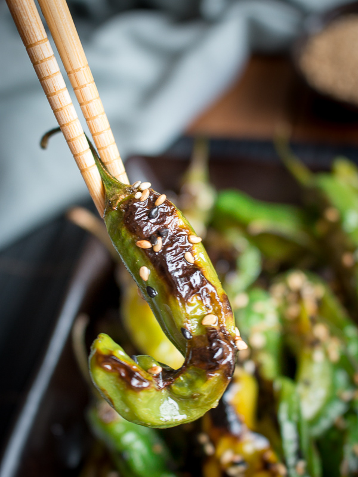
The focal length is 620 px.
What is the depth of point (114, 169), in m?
0.154
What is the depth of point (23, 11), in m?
0.128
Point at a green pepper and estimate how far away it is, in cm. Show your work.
Location: (173, 308)
Endpoints: (147, 184), (178, 423)
Span in the image = √((178 − 147)² + (423 − 184)²) = 241 px
Physical span ≈ 5.4 cm
Depth = focal length × physical span ÷ span in the image = 620 × 5.4 ÷ 241 = 13.9 cm
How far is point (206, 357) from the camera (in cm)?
13.6
